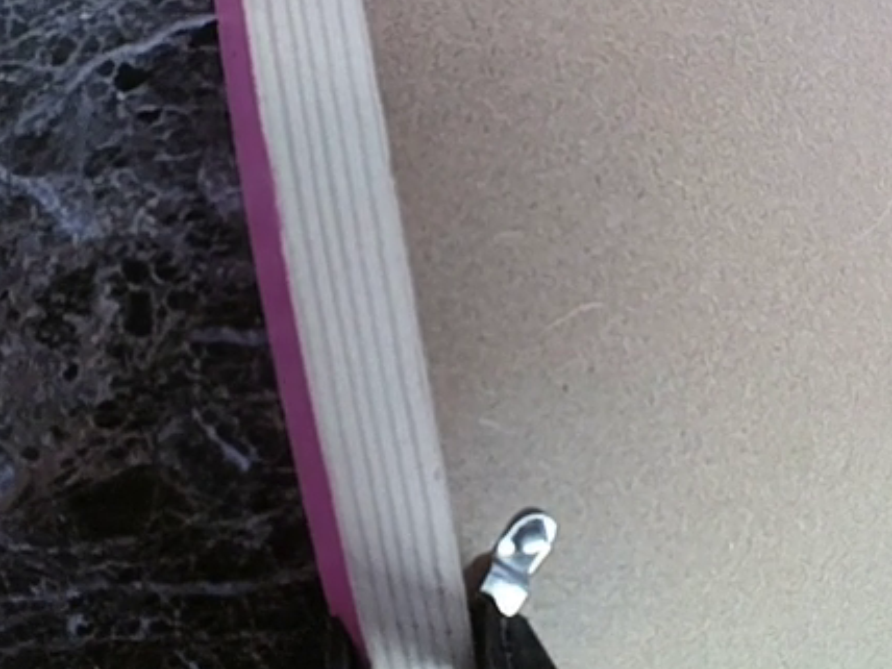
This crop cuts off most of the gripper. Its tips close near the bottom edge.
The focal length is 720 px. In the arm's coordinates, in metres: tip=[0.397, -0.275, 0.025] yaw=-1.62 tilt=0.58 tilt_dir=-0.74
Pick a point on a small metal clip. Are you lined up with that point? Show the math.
Small metal clip: pixel (524, 547)
Spot straight below the gripper: (417, 648)
Error right in the picture ≈ 0.019 m
Error up in the picture ≈ 0.012 m
Picture right, in the arm's axes = (cos(yaw), sin(yaw)) = (cos(-1.62), sin(-1.62)) = (-0.049, -0.999)
Picture up, in the arm's axes = (-sin(yaw), cos(yaw)) = (0.999, -0.049)
Move = error right × picture right + error up × picture up = 0.019 × (-0.049, -0.999) + 0.012 × (0.999, -0.049) = (0.011, -0.020) m
New position = tip + move = (0.397, -0.275) + (0.011, -0.020) = (0.408, -0.295) m
Length of the move = √(0.011² + (-0.020)²) = 0.023 m
Lined up (within 0.02 m)? 0.023 ≥ 0.02, so no
